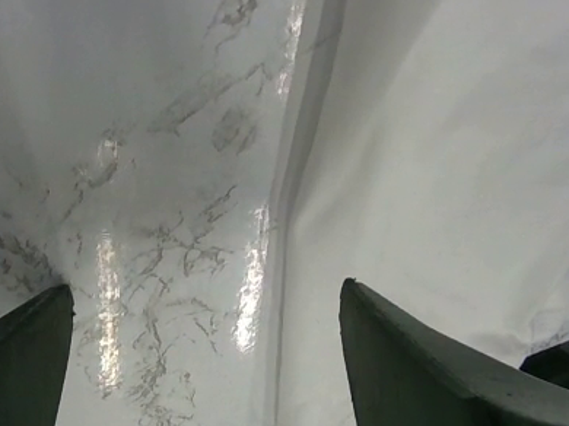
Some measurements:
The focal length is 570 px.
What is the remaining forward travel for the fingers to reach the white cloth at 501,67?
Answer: I'd say 6.1 cm.
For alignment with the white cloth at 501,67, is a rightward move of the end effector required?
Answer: yes
